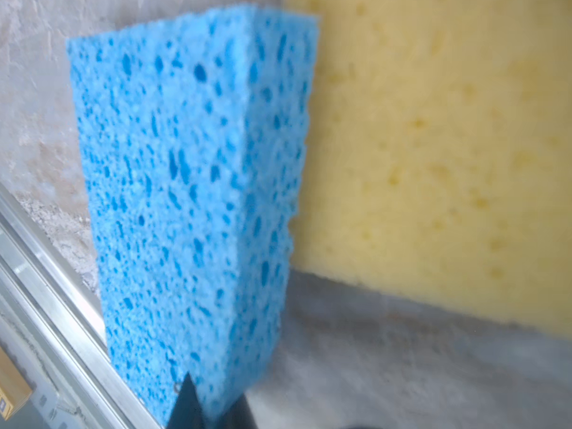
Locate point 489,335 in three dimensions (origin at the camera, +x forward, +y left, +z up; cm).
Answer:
(9.0, -4.7, -2.7)

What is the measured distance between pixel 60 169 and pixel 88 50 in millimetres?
75

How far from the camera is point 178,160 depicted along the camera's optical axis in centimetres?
6.1

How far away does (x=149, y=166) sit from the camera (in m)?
0.067

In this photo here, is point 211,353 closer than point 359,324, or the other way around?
point 211,353

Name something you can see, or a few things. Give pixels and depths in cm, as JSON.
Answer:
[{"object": "blue sponge", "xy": [189, 180], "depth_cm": 6.1}]

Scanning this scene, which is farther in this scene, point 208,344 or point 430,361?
point 430,361

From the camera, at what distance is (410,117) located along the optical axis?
0.061 metres

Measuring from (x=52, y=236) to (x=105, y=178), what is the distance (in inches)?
3.47

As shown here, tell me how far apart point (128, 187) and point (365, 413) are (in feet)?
0.317

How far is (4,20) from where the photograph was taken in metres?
0.105

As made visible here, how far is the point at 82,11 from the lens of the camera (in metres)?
0.094

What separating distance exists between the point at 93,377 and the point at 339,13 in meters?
0.200

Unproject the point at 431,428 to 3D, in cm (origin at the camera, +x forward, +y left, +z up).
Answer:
(10.3, -3.9, -5.7)

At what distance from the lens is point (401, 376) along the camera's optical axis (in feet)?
0.331

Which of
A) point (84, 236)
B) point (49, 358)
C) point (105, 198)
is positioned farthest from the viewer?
point (49, 358)

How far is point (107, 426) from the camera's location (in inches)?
6.64

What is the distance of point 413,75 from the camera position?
0.194 ft
